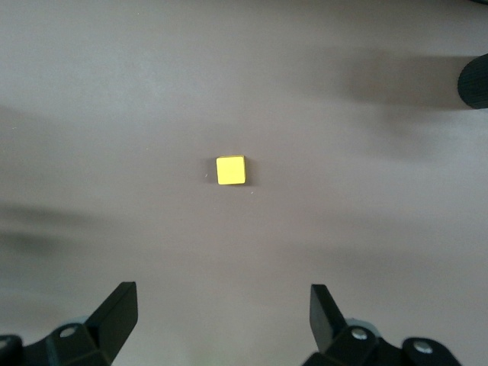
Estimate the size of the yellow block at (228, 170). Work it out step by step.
Physical span ≈ 5.2 cm
Opposite edges: (216, 170), (245, 170)
Span in the image = 245 − 216 = 29 px
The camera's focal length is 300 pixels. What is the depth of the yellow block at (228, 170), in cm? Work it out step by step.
Distance = focal length × physical span / span in the image = 300 × 5.2 / 29 = 53.8 cm
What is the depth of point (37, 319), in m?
0.67
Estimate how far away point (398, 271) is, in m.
0.62
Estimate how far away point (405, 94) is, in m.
0.56
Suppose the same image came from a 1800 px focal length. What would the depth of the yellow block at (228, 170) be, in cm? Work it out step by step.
Distance = focal length × physical span / span in the image = 1800 × 5.2 / 29 = 322.8 cm
